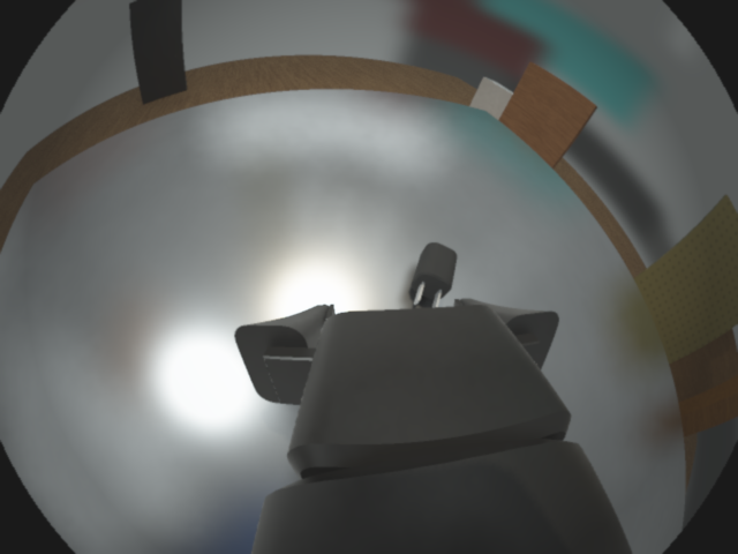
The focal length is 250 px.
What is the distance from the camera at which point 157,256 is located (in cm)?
14.1

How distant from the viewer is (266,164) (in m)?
0.213

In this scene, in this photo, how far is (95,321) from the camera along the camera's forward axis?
10.2cm

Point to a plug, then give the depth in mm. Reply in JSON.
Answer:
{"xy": [434, 272], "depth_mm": 153}

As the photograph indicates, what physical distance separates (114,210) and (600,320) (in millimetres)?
552

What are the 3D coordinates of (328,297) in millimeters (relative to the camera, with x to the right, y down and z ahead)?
(-26, 13, 158)

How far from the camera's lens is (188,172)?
0.190m

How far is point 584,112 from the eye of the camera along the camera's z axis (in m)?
0.996

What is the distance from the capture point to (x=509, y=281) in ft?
0.665

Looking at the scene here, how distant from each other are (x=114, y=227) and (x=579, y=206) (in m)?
0.702

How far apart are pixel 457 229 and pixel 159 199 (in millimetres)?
282

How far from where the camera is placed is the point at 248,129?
242 mm

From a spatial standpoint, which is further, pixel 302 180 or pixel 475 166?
pixel 475 166

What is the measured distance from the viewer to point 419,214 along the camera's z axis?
21.8 cm

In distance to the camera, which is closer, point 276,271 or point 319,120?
point 276,271

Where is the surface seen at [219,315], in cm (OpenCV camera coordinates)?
(-9.2, 2.4, 13.5)

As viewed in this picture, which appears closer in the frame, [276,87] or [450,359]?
[450,359]

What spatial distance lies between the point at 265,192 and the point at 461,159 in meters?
0.256
